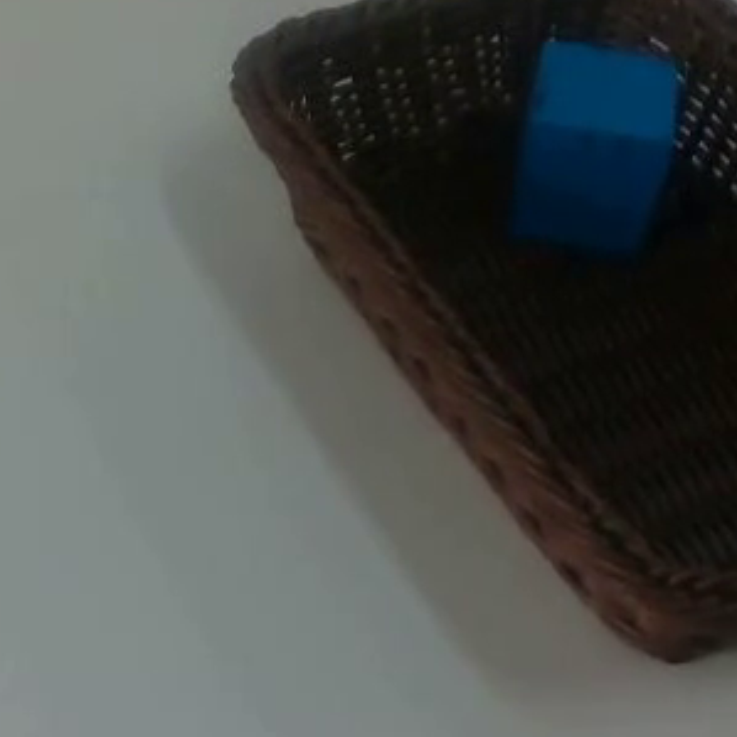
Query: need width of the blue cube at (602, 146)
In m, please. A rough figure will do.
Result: That'd be about 0.05 meters.
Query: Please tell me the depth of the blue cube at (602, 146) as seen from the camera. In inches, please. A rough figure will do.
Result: The blue cube at (602, 146) sits about 21 inches away.
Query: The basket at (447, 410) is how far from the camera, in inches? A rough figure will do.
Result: The camera is 20 inches from the basket at (447, 410).
